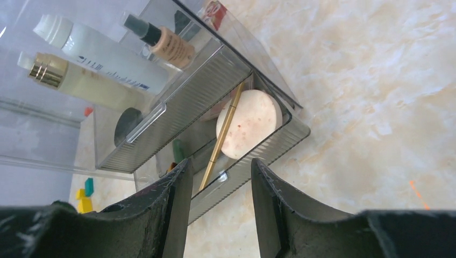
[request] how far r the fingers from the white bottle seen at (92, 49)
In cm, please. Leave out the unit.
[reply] 23.0
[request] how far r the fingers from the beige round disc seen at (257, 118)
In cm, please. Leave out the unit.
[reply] 13.2
